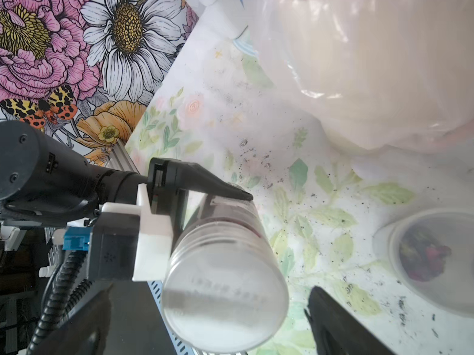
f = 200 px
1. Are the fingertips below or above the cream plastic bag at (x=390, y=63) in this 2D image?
below
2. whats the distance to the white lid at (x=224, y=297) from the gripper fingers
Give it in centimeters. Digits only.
0.8
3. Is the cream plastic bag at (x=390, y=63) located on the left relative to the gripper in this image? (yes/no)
no
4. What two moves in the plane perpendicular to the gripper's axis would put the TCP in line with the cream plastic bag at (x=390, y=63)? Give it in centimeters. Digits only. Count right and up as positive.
[8.7, 9.2]
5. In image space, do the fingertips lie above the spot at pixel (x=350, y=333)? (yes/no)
yes
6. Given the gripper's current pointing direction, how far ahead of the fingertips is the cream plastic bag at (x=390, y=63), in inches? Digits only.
2.0
